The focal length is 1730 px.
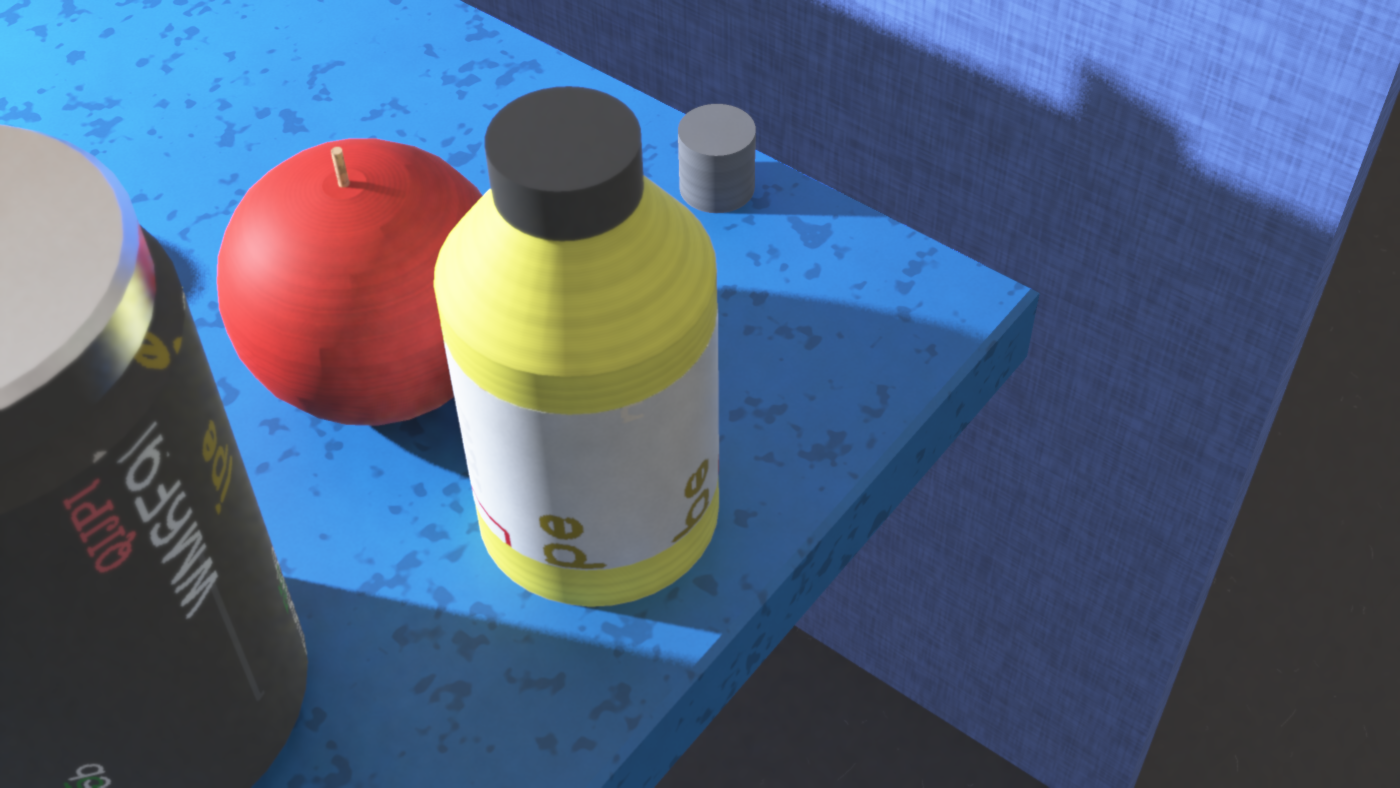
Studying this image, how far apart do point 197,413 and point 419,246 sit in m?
0.101

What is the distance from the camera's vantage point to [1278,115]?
2.424 ft

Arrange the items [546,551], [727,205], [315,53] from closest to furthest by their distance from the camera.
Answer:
[546,551] → [727,205] → [315,53]

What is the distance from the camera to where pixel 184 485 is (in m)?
0.303

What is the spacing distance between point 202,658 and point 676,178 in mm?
218

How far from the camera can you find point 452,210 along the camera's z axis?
404mm

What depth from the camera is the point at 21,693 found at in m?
0.307

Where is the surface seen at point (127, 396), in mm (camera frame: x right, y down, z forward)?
(-94, 0, 284)

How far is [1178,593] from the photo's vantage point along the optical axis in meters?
0.989

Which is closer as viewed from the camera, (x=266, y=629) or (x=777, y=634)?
(x=266, y=629)

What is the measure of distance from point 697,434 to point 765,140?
61.4 centimetres

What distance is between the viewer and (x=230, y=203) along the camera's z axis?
19.30 inches

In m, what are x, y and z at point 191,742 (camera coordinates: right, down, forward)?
(-0.100, 0.069, 0.341)

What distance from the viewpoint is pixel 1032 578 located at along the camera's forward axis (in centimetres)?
107.2

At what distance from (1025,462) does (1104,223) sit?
20.2 cm

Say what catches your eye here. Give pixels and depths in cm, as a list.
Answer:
- bottle (583, 355): 33.8 cm

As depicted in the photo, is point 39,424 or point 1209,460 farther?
point 1209,460

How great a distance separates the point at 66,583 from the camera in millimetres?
290
